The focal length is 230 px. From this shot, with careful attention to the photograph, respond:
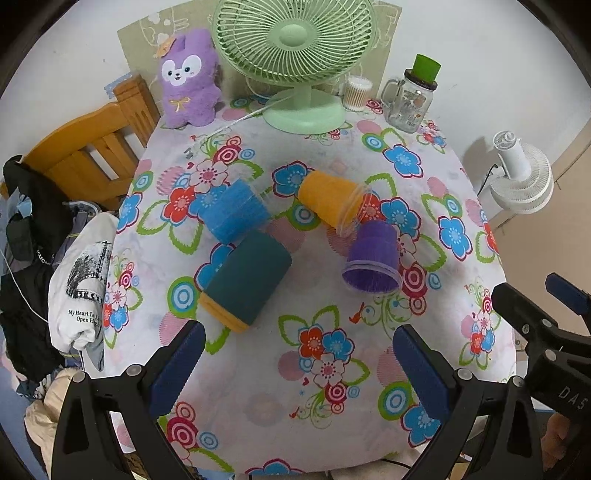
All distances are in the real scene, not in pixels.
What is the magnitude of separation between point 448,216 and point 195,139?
509mm

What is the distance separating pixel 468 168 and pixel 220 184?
3.133ft

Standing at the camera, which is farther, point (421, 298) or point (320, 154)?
point (320, 154)

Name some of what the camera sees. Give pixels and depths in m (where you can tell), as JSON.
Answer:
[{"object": "orange cup", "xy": [331, 205], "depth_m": 0.269}, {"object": "blue cup", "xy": [235, 212], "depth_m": 0.260}, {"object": "flowered tablecloth", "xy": [259, 373], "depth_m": 0.249}, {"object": "dark teal cup", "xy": [248, 281], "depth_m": 0.237}, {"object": "white shirt", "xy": [79, 288]}, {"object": "purple cup", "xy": [373, 259], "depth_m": 0.231}]

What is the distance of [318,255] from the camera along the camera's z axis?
30.5 centimetres

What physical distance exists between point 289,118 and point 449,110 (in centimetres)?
51.8

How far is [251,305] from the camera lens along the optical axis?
238mm

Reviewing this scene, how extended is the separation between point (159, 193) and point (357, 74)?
1.673 ft

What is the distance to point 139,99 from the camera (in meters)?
0.33

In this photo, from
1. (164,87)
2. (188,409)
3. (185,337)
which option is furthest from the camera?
(164,87)

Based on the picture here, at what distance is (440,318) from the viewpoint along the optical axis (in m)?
0.28

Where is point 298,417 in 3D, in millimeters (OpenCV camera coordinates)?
(1, 198, 230)

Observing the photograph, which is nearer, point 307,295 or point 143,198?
point 307,295

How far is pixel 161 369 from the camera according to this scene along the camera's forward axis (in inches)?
2.68

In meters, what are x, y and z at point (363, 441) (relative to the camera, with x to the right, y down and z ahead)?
(0.087, 0.242, 0.217)

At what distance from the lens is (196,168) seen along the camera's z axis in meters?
0.35

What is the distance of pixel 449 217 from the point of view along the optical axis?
33.9cm

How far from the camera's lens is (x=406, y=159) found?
0.38 metres
